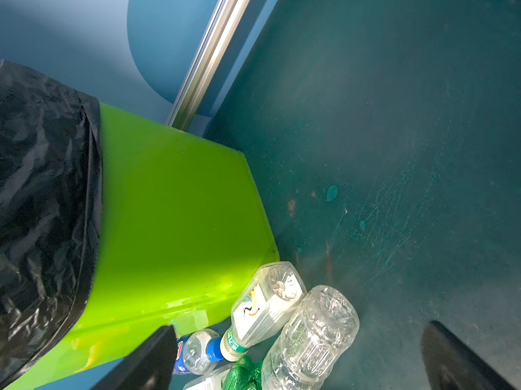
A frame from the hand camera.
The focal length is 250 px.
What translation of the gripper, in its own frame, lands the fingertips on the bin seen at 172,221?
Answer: Left 12.4 cm, down 5.8 cm, forward 16.8 cm
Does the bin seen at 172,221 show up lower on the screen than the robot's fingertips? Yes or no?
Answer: No
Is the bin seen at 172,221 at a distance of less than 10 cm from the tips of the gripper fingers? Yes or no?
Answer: No
